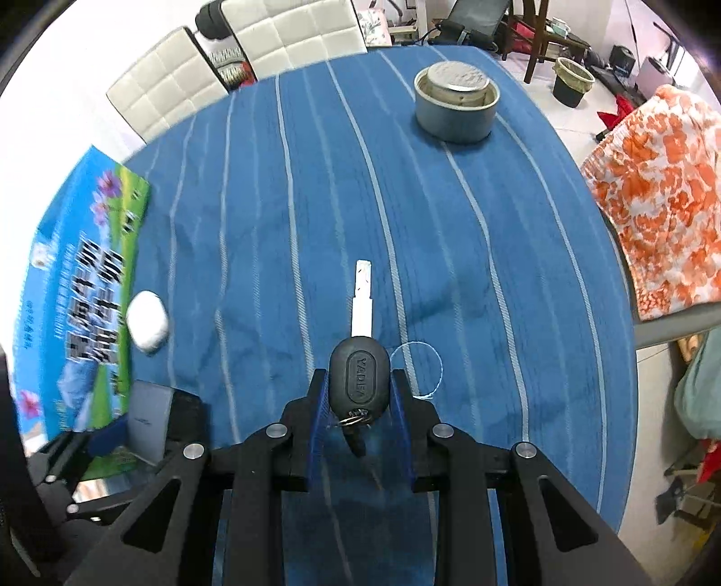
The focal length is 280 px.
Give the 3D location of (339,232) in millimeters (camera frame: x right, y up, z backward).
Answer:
(-13, 51, -190)

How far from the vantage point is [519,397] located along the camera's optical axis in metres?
0.14

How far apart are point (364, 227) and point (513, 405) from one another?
154 mm

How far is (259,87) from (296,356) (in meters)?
0.34

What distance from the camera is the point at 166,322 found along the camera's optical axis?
204mm

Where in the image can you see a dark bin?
(573, 81)

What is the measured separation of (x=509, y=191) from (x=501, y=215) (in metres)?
0.02

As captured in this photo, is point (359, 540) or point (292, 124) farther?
point (292, 124)

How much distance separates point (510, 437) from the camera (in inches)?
5.53

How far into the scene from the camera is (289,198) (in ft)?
0.67

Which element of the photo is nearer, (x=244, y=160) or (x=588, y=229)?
(x=588, y=229)

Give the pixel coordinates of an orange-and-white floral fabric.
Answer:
(658, 203)

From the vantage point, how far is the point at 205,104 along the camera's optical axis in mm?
686

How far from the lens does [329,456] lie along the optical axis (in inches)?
6.27

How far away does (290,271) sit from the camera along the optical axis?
19.1 centimetres

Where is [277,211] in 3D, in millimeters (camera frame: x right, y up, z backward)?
(-63, 75, -204)

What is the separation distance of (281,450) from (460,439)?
0.173 feet

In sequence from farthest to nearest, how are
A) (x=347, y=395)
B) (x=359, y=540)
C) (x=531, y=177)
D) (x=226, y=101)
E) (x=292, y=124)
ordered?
(x=226, y=101)
(x=292, y=124)
(x=531, y=177)
(x=359, y=540)
(x=347, y=395)

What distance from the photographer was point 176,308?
0.21 m
